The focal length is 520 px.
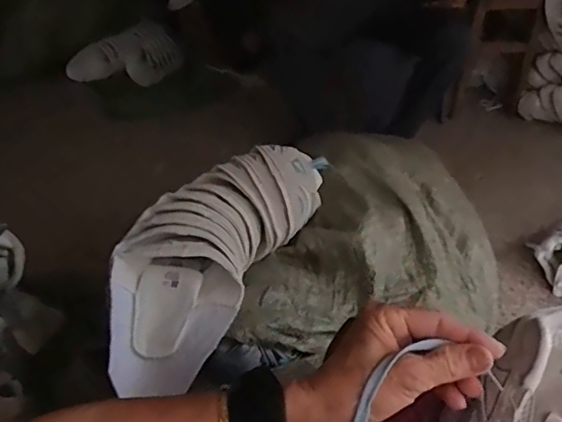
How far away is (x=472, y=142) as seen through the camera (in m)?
1.813

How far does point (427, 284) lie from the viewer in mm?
835

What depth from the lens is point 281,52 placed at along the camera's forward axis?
1.934 meters

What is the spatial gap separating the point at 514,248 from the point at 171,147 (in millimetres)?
1260

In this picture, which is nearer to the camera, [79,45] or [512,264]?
[512,264]

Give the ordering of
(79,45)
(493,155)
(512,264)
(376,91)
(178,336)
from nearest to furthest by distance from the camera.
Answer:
1. (178,336)
2. (512,264)
3. (376,91)
4. (493,155)
5. (79,45)

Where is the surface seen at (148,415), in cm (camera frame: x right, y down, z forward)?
(-9.0, 13.7, 34.7)

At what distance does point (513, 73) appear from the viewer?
5.932ft

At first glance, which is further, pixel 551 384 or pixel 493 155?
pixel 493 155

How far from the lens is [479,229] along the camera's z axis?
94.2 centimetres

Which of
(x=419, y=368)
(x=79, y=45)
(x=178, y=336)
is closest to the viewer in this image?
(x=419, y=368)

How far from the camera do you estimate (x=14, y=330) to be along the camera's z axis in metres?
0.856

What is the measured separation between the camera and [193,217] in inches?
29.07

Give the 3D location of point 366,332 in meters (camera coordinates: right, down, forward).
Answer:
(0.059, 0.084, 0.358)

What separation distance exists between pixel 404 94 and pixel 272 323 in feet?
3.319

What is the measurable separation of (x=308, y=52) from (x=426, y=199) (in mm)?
1134

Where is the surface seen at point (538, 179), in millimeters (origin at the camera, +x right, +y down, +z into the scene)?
(797, -99, 1613)

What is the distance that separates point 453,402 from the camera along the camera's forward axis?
354 millimetres

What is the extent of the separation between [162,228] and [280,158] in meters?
0.223

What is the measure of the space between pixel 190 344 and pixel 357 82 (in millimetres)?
1225

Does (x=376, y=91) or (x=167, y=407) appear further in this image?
(x=376, y=91)

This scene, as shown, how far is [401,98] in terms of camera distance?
4.913 feet

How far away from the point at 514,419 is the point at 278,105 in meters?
1.867
